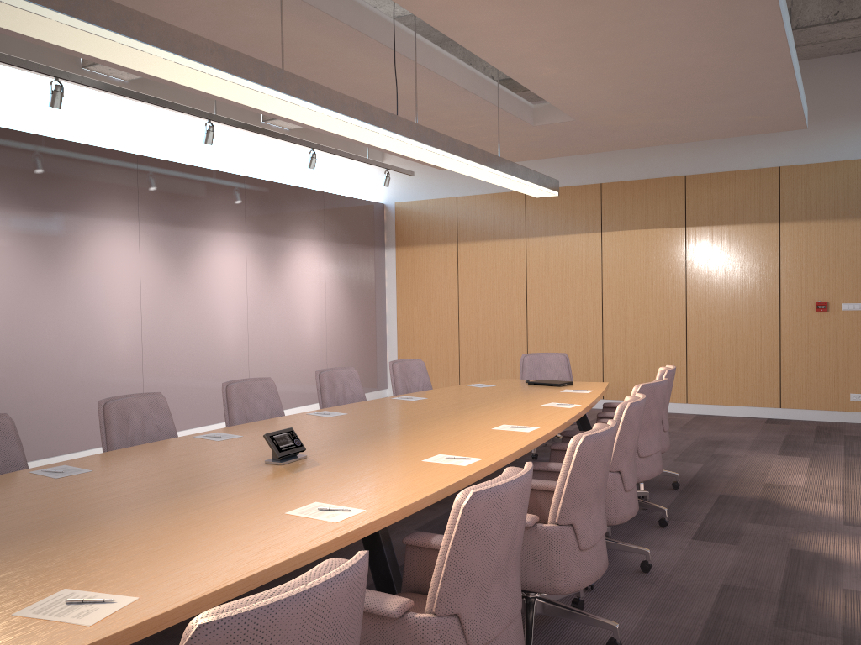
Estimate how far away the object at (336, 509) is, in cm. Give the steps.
Edges: (317, 508), (351, 510)
True size ≈ 11.8 cm
Size in the image = √((351 − 317)² + (510 − 508)²) = 34 px
Focal length ≈ 750 px
Distance from the camera = focal length × true size / size in the image = 750 × 11.8 / 34 = 260.3 cm
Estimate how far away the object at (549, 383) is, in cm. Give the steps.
Edges: (525, 381), (572, 384)
True size ≈ 40.9 cm
Size in the image = √((572 − 525)² + (384 − 381)²) = 47 px
Distance from the camera = focal length × true size / size in the image = 750 × 40.9 / 47 = 652.7 cm
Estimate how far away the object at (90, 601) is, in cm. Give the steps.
Edges: (64, 601), (116, 601)
True size ≈ 12.6 cm
Size in the image = 116 − 64 = 52 px
Distance from the camera = focal length × true size / size in the image = 750 × 12.6 / 52 = 181.7 cm
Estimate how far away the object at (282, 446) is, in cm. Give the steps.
Edges: (264, 434), (306, 457)
True size ≈ 22.3 cm
Size in the image = √((306 − 264)² + (457 − 434)²) = 48 px
Distance from the camera = focal length × true size / size in the image = 750 × 22.3 / 48 = 348.4 cm
